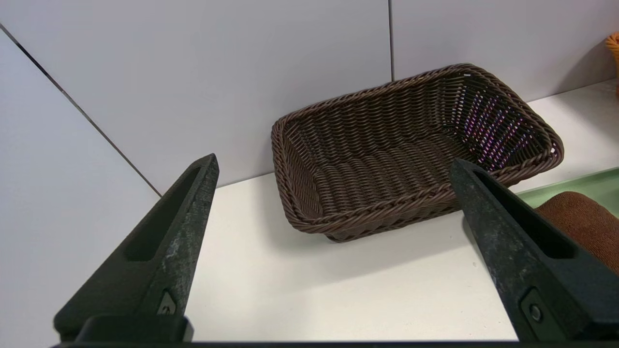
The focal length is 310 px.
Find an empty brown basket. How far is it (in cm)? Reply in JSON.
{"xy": [386, 203], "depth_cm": 31.0}
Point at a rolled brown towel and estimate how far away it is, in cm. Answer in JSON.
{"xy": [580, 222], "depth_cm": 29.2}
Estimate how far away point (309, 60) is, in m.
0.40
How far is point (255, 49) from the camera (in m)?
0.37
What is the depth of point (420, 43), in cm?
40.0
